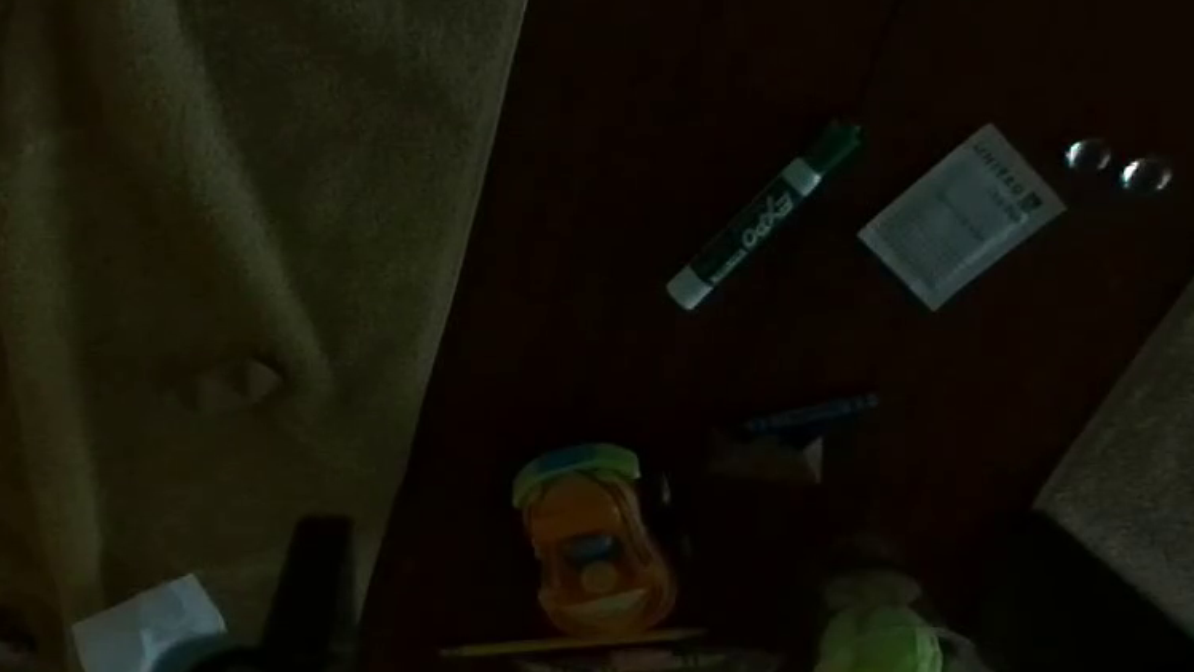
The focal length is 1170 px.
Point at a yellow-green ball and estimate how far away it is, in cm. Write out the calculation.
Pixel: (881, 652)
Opposite edges: (818, 663), (942, 663)
Size in the image = 942 − 818 = 124 px
Physical size ≈ 6.2 cm
Distance = focal length × physical size ÷ size in the image = 1170 × 6.2 ÷ 124 = 58.5 cm
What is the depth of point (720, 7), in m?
0.546
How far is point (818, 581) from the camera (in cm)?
70.9
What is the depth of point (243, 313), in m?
0.633
